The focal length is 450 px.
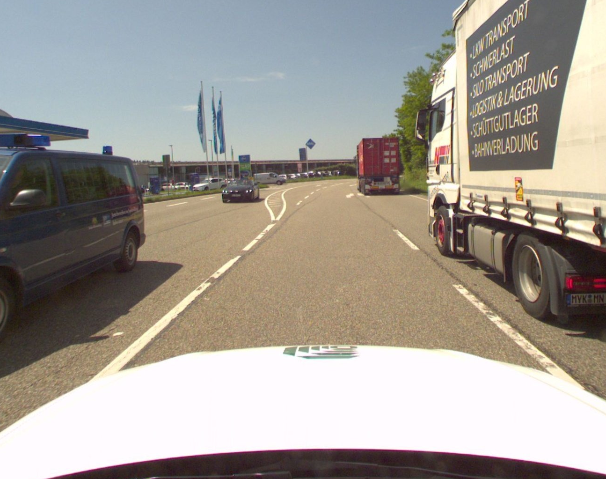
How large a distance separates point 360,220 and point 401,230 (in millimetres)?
3010

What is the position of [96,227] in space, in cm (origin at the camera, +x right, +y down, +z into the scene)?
(-284, -17, 639)

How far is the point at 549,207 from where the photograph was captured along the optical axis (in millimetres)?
4123

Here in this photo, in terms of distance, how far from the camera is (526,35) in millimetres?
4209

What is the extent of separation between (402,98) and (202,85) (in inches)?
833

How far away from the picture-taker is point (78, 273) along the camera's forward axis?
237 inches

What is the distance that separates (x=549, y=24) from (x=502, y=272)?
9.44 feet

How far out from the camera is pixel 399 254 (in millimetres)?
8912

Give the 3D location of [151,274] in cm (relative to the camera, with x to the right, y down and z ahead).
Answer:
(-235, 51, 733)

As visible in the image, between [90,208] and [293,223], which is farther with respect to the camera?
[293,223]

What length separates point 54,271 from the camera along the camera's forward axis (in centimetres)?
537

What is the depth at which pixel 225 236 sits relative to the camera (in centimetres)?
1165

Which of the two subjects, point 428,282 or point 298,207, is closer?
point 428,282

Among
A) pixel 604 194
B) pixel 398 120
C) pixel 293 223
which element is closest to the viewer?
pixel 604 194

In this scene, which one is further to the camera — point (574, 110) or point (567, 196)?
point (567, 196)

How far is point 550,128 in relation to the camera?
12.8 ft

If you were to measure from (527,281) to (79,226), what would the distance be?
213 inches

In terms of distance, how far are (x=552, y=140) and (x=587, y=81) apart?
2.34 ft

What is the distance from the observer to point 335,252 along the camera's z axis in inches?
355

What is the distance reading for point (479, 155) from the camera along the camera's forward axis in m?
5.84

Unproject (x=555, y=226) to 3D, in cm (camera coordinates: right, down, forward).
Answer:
(229, -12, 406)

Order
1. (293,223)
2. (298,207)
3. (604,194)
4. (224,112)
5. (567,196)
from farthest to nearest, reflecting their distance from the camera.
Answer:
(224,112), (298,207), (293,223), (567,196), (604,194)

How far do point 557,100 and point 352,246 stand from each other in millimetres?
6230
